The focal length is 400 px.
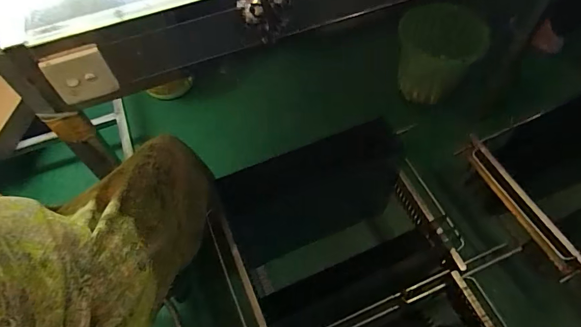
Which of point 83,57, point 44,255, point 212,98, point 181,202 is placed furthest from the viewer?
point 212,98

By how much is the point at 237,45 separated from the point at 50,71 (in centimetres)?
28.1

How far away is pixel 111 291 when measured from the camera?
466mm

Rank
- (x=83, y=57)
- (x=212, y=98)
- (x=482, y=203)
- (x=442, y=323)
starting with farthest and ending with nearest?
(x=212, y=98)
(x=482, y=203)
(x=442, y=323)
(x=83, y=57)

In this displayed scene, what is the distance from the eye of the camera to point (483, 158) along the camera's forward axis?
3.500 ft

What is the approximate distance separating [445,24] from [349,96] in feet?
1.163

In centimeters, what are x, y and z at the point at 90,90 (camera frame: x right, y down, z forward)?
(-31.3, -11.5, 63.2)

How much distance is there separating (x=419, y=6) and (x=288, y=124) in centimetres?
54.7

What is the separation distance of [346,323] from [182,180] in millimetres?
475

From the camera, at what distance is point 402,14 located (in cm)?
118.5

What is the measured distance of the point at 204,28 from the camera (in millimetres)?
626

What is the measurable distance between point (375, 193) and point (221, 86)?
2.224 ft

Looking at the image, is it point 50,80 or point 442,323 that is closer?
point 50,80

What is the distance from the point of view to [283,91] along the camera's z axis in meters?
1.364

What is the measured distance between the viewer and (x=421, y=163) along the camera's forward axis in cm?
122.3

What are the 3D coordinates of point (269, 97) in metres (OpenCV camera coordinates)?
(-0.071, -0.226, 1.380)

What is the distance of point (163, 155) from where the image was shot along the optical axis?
0.707 m

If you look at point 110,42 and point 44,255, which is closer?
point 44,255

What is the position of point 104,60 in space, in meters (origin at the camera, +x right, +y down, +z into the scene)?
(-0.282, -0.156, 0.610)

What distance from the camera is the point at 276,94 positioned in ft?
4.512

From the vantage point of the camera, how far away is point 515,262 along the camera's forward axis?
102.7 centimetres

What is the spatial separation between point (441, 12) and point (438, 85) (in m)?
0.210

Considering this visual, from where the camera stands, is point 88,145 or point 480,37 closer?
point 88,145
